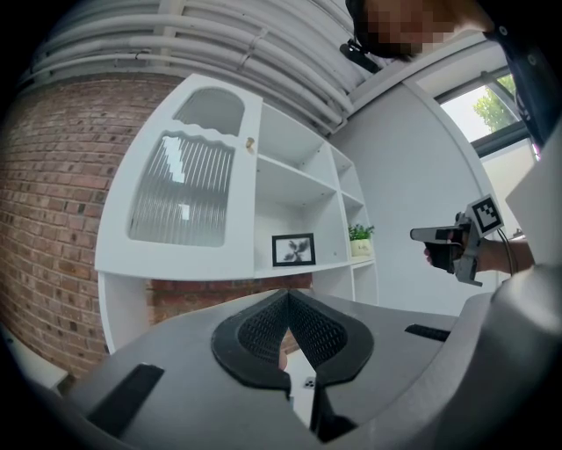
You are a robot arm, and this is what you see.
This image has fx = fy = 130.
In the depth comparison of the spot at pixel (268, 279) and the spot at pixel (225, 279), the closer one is the spot at pixel (225, 279).
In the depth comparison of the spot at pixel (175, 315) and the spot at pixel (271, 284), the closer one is the spot at pixel (175, 315).
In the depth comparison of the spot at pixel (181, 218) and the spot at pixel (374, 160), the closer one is the spot at pixel (181, 218).
